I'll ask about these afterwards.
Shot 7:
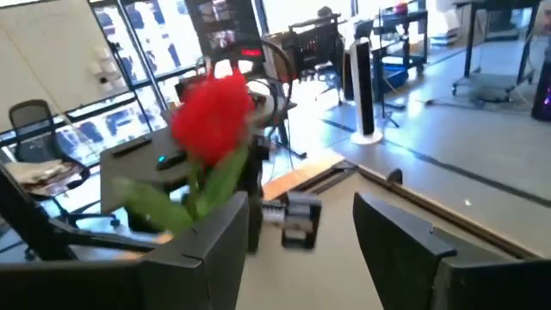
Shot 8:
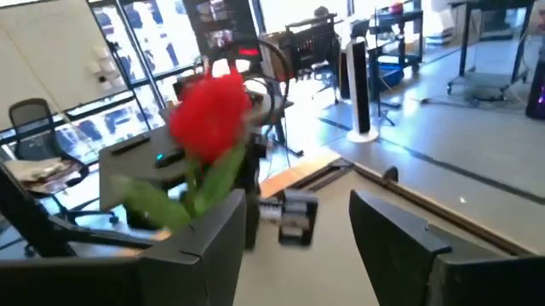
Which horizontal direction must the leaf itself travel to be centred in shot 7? right
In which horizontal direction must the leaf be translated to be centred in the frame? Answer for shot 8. right
